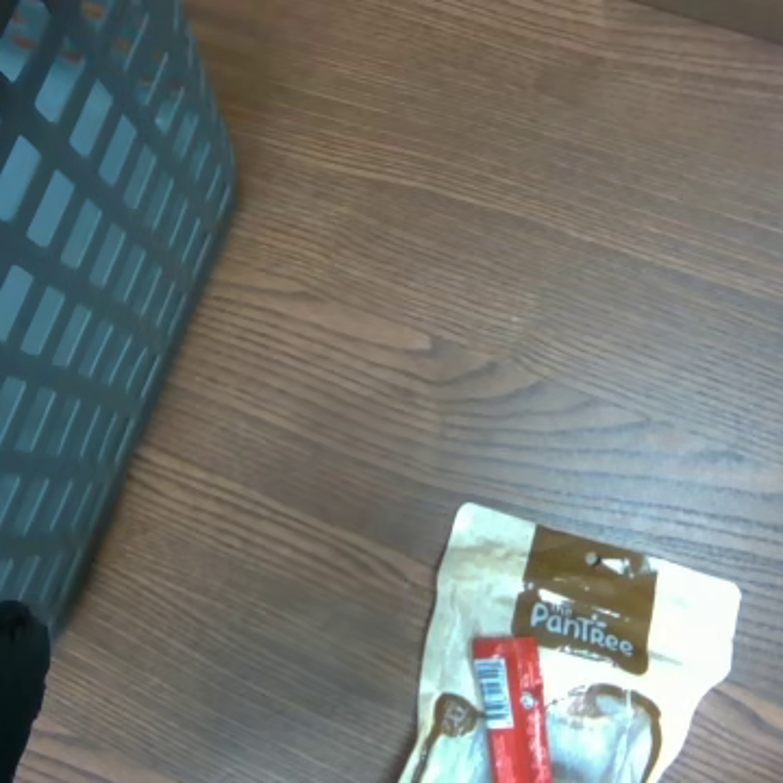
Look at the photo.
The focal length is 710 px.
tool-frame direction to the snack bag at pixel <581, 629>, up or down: down
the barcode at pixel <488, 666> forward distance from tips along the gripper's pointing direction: 19.2 cm
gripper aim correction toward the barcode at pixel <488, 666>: 4.2 cm right, 21.2 cm down
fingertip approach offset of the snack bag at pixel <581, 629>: 20.3 cm
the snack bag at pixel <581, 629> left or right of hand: right
